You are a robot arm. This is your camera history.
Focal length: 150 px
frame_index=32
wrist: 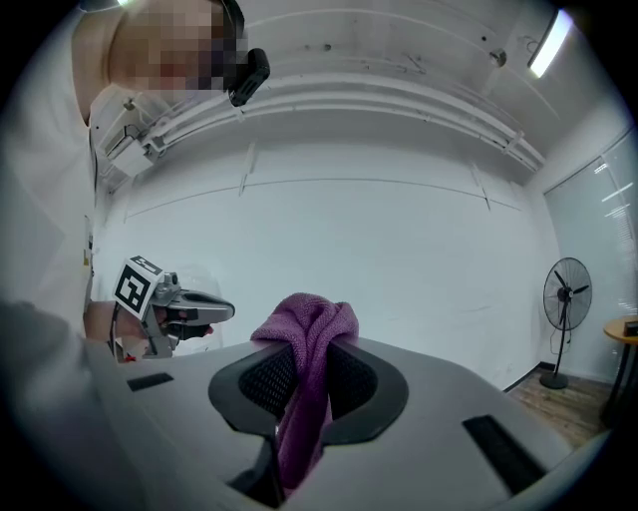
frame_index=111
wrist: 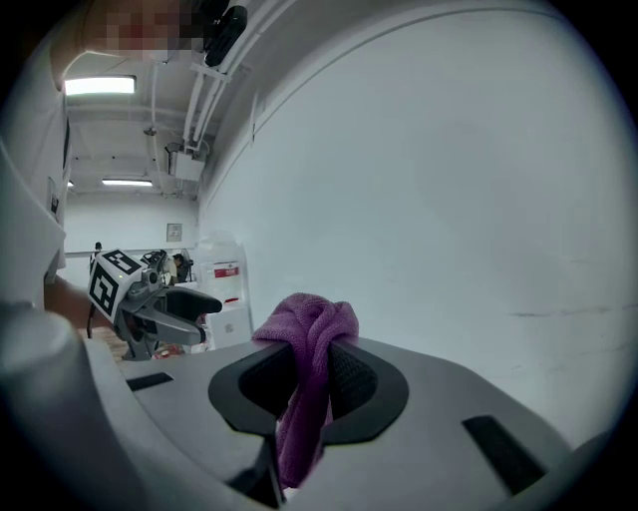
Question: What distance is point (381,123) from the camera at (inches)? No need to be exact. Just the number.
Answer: 14

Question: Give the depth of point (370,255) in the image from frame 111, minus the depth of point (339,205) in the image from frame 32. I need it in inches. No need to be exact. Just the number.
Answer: -28

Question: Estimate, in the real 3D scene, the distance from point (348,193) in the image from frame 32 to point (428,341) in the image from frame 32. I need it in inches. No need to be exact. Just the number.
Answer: 51

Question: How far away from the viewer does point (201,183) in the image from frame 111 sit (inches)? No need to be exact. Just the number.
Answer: 114

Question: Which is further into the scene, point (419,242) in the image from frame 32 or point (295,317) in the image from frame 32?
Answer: point (419,242) in the image from frame 32

